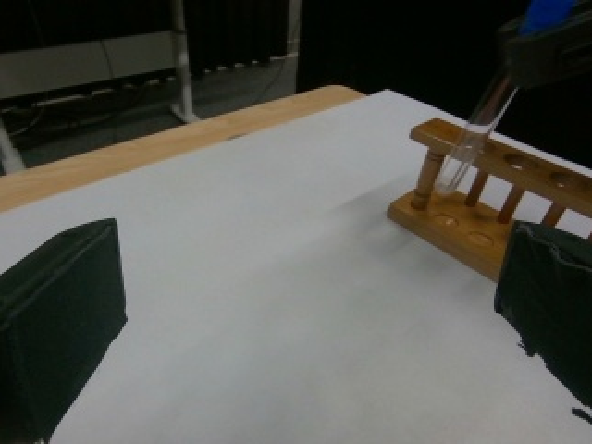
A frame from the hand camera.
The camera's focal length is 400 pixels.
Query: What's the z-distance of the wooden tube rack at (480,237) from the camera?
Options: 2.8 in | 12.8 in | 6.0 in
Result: 12.8 in
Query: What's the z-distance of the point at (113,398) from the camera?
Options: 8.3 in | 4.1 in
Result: 8.3 in
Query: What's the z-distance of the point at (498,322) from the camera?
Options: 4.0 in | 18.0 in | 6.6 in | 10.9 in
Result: 10.9 in
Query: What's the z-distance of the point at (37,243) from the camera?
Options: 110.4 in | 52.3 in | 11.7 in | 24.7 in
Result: 11.7 in
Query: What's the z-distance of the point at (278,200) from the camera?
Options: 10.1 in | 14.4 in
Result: 14.4 in
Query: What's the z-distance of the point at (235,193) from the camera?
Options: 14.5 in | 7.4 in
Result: 14.5 in
